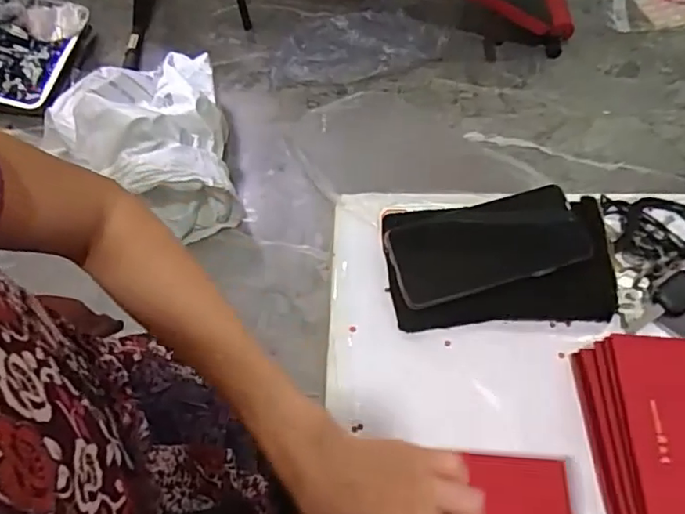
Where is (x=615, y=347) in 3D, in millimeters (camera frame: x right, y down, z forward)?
(201, 66, 432)

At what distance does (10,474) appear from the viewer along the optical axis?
0.237 meters

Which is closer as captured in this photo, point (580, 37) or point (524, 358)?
point (524, 358)

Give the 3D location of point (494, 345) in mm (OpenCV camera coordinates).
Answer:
(130, 75, 502)

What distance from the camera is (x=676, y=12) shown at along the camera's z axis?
172.1 centimetres

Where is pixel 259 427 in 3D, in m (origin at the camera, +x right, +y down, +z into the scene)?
(-0.054, 0.110, 0.387)

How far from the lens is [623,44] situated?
1.693 meters

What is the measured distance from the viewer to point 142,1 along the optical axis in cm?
171.3

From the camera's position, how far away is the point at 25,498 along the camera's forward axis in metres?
0.241

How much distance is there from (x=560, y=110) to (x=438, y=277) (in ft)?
4.328

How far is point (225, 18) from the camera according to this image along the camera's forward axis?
1.849 meters

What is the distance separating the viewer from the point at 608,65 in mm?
1660

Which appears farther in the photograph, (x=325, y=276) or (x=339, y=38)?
(x=339, y=38)

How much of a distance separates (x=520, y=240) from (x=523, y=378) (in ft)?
0.386

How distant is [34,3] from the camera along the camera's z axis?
1710 mm

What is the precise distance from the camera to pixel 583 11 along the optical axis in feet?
5.605

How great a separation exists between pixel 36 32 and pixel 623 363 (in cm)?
180.2

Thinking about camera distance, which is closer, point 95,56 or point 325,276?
point 325,276

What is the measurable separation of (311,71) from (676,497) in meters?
1.579

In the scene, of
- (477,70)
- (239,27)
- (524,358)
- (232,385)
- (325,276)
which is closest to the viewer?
(232,385)

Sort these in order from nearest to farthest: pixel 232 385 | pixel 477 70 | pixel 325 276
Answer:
pixel 232 385 → pixel 325 276 → pixel 477 70

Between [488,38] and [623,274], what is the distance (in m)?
1.376

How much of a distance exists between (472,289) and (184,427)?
10.39 inches
